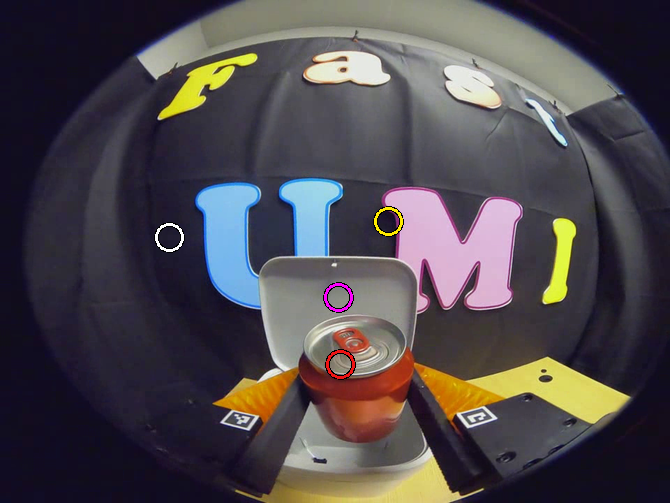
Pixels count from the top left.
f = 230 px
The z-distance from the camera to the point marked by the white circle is 46.4 cm.
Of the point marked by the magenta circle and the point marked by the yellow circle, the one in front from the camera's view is the point marked by the magenta circle.
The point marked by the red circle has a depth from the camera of 9.3 cm.
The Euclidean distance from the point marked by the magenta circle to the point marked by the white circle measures 50.1 cm.
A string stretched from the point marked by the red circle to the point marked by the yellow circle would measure 38.8 cm.
